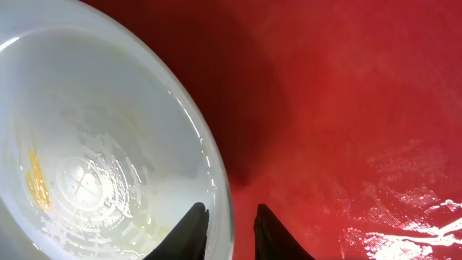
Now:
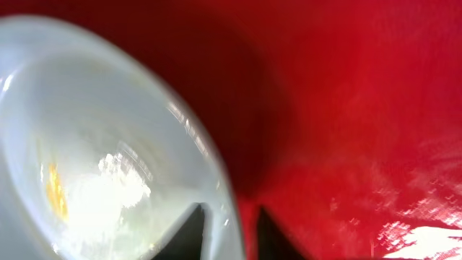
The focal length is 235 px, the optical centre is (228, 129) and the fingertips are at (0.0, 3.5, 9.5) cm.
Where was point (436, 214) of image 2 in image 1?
[383, 219]
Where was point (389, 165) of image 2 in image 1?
[346, 177]
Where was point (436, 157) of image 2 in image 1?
[381, 171]
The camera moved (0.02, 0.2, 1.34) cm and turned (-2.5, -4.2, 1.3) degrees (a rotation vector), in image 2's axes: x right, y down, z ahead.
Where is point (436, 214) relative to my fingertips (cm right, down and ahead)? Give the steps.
Match in image 1: (383, 219)
Lens distortion: small
With the camera's turn undone = (383, 219) rotated by (2.5, 4.2, -1.3) degrees = (408, 208)
Shift in x = 408 - 436 = -28 px
Pixels from centre = 408 - 228 = 180 px
Depth = (focal length × move right - pixels from centre × move ahead) / shift = (235 × 0.02 - 180 × 1.34) / (-28) = (4.7 - 241.2) / (-28) = -236.5 / (-28) = 8.4 cm
Right of the camera = (x - centre x) × depth / focal length = (436 - 228) × 8.4 / 235 = 7.4 cm
Down from the camera = (y - centre y) × depth / focal length = (214 - 129) × 8.4 / 235 = 3.0 cm
Offset = (right, down, depth) - fingertips = (7.4, 3.0, 8.4) - (0.0, 3.5, 9.5) = (7.4, -0.5, -1.1) cm
Between the fingers? no
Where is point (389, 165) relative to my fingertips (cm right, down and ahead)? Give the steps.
Match in image 1: (346, 177)
Lens distortion: small
With the camera's turn undone = (346, 177) rotated by (2.5, 4.2, -1.3) degrees = (368, 165)
Shift in x = 368 - 389 = -21 px
Pixels from centre = 368 - 228 = 140 px
Depth = (focal length × move right - pixels from centre × move ahead) / shift = (235 × 0.02 - 140 × 1.34) / (-21) = (4.7 - 187.6) / (-21) = -182.9 / (-21) = 8.7 cm
Right of the camera = (x - centre x) × depth / focal length = (389 - 228) × 8.7 / 235 = 6.0 cm
Down from the camera = (y - centre y) × depth / focal length = (165 - 129) × 8.7 / 235 = 1.3 cm
Offset = (right, down, depth) - fingertips = (6.0, 1.3, 8.7) - (0.0, 3.5, 9.5) = (6.0, -2.2, -0.8) cm
Between the fingers? no
